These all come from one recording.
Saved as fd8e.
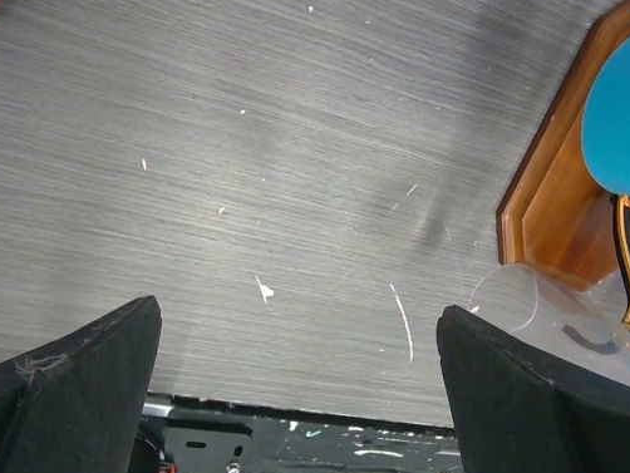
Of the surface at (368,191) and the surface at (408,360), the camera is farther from the surface at (408,360).
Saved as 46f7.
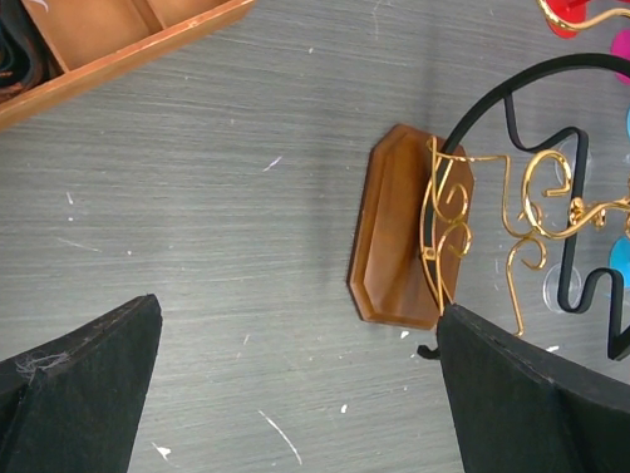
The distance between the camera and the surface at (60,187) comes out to 41.0 cm.
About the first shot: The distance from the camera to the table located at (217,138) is 31.0 cm.
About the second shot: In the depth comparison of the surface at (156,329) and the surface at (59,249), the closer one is the surface at (156,329).
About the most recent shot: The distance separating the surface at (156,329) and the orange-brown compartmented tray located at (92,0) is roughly 37.9 cm.
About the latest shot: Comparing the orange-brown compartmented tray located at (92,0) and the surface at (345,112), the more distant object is the surface at (345,112).
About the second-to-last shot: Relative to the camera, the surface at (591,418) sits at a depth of 7.1 cm.
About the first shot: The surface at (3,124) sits 27.8 cm from the camera.
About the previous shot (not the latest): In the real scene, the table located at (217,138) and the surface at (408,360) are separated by 23.9 cm, point to point.
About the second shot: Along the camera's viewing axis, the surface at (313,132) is 50.4 cm out.
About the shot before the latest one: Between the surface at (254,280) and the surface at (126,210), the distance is 9.9 cm.
